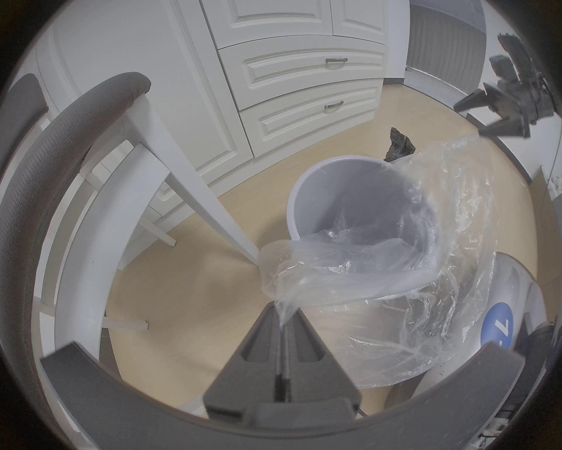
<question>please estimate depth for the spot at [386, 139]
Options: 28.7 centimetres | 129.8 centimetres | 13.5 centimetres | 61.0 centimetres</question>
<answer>61.0 centimetres</answer>
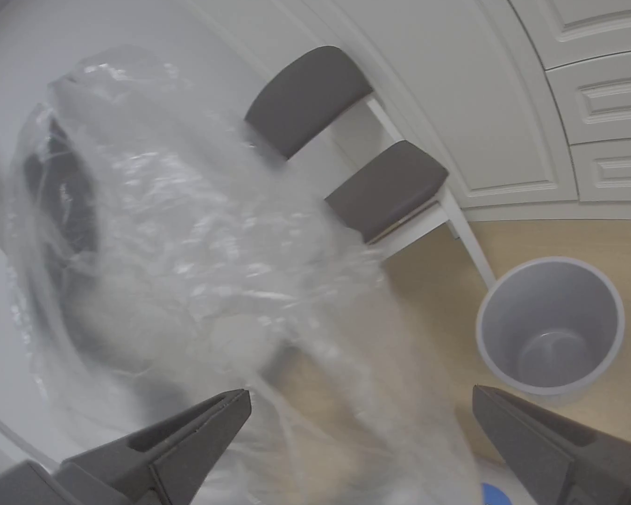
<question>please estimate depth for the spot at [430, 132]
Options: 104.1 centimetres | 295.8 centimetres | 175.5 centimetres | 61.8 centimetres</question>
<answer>61.8 centimetres</answer>
